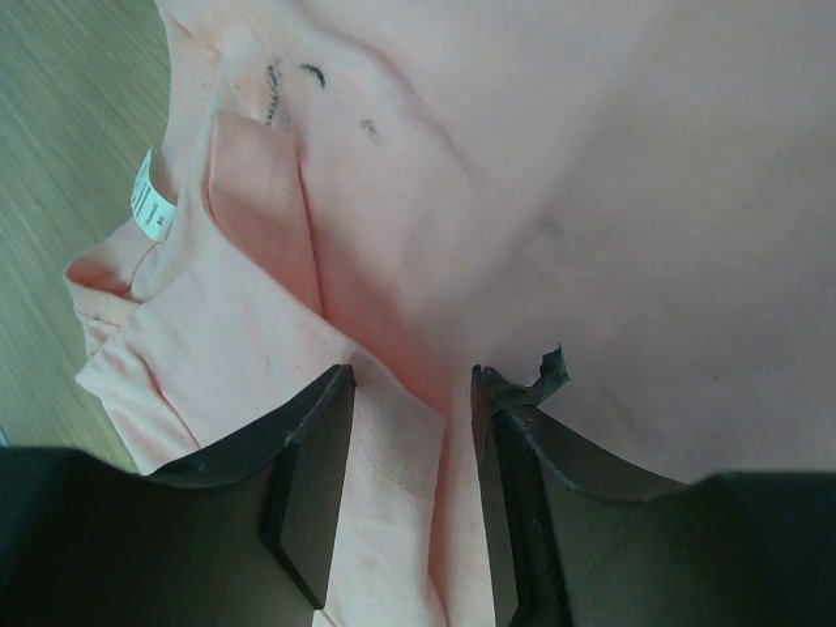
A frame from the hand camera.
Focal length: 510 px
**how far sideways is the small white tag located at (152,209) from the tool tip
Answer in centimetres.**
left: 11.7 centimetres

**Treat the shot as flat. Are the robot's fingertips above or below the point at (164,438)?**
above

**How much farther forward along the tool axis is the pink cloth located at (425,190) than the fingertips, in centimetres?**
~4.4 centimetres

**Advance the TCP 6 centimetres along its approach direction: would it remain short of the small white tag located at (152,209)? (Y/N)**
Y

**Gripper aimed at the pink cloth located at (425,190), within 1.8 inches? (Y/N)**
Y

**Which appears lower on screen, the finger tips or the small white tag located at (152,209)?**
the finger tips

